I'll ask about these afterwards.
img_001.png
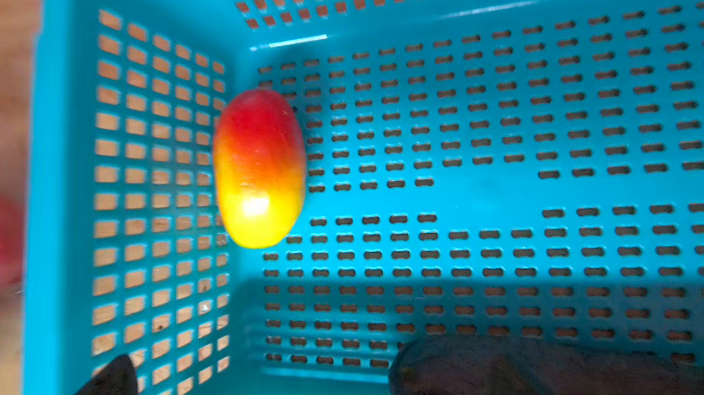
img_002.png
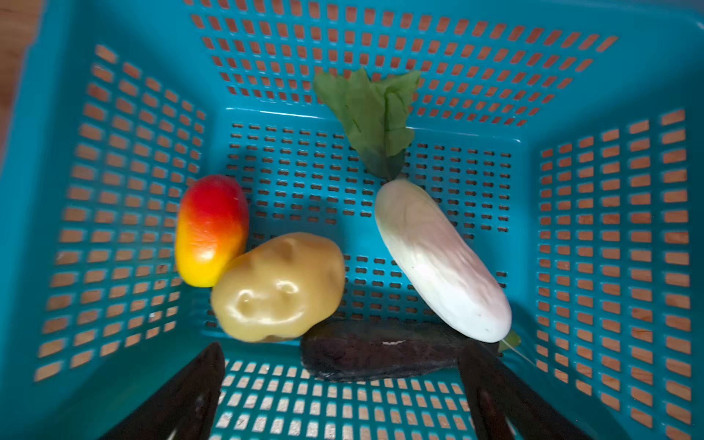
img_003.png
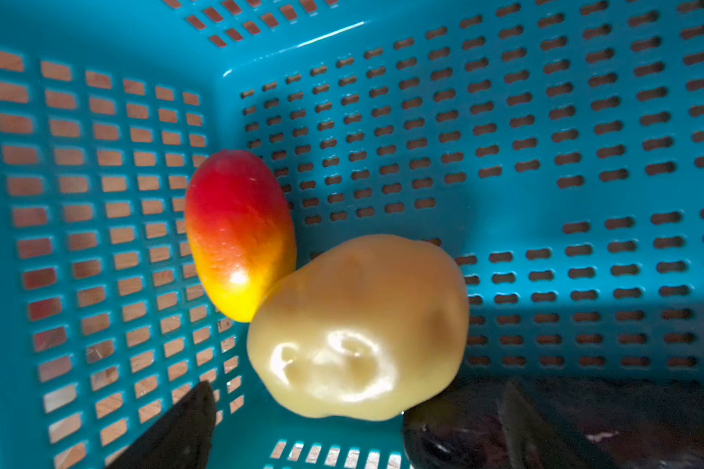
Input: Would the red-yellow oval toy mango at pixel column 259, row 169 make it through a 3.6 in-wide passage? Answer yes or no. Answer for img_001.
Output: yes
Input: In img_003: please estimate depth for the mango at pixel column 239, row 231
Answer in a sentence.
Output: Measured from the camera, the mango at pixel column 239, row 231 is 5.4 in away.
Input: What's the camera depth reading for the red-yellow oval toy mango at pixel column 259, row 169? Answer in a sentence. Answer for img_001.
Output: The range from the camera to the red-yellow oval toy mango at pixel column 259, row 169 is 7.0 in.
